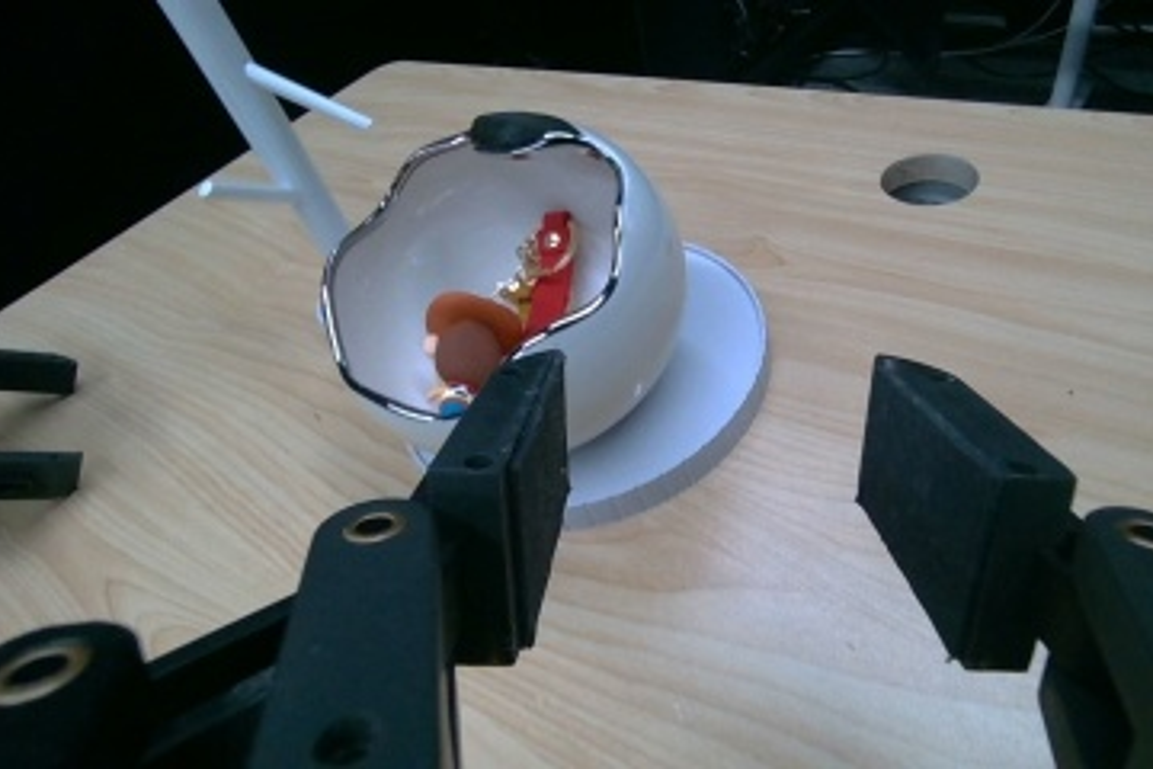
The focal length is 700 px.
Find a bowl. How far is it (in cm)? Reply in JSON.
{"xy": [520, 222], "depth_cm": 30.9}
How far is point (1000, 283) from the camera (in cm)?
30.7
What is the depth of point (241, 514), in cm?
30.7
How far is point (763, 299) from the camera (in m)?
0.331
